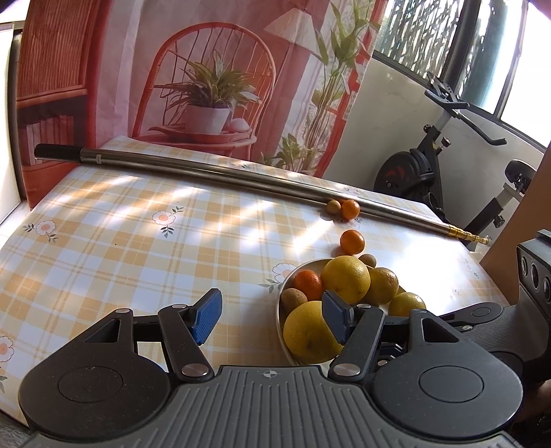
[request] Pixel (465, 111) — depth? Reply in plain English.
[reply] It's roughly 107.2cm from the lens.
[request] Let me know the depth of pixel (302, 312). Reply in plain English.
[reply] About 18.9cm.
[request] Quick check: how far is pixel (294, 184) from pixel (302, 312)? Reply in plain English.
[reply] Somewhere around 29.3cm.
[request] I want to know how far pixel (287, 195) is from the camera. Reply in plain English.
[reply] It's about 44.8cm away.
[request] Compared to pixel (461, 294), how much farther from the lens is pixel (335, 172)? Reply in plain English.
[reply] About 120.0cm further away.
[request] Out of pixel (232, 250) and pixel (294, 184), which is closer in? Reply in plain English.
[reply] The closer one is pixel (232, 250).
